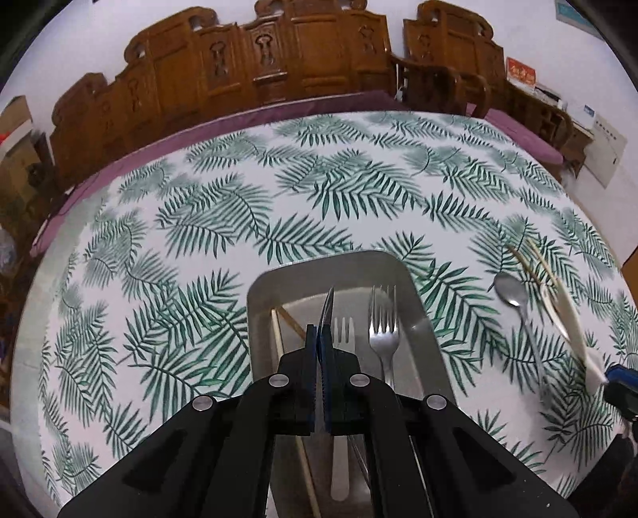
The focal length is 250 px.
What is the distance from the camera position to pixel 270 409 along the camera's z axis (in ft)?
0.221

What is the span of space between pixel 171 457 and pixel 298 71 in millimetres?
1261

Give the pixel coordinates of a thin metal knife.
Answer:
[328, 309]

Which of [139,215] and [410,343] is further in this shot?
[139,215]

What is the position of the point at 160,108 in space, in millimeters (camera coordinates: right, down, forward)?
(-788, -809, 825)

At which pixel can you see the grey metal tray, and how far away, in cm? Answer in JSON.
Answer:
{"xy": [423, 319], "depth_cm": 16.2}

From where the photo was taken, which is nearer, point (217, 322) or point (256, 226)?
point (217, 322)

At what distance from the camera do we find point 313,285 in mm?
209

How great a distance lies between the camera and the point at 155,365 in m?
0.197

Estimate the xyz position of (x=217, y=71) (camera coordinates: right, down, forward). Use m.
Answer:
(-0.470, -0.928, 0.783)

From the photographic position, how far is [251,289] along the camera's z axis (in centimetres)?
17.7

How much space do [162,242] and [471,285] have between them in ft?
1.288

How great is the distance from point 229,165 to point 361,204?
25.9 cm

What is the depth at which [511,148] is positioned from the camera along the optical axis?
16.23 inches

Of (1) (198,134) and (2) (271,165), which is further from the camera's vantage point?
(1) (198,134)

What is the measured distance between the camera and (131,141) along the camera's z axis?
0.883 m

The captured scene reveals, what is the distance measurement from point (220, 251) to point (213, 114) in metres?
1.039

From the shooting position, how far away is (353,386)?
0.254 ft

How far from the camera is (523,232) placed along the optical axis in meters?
0.257

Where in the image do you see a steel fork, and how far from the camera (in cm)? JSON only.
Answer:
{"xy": [384, 323], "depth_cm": 20.5}

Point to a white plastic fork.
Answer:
(343,347)
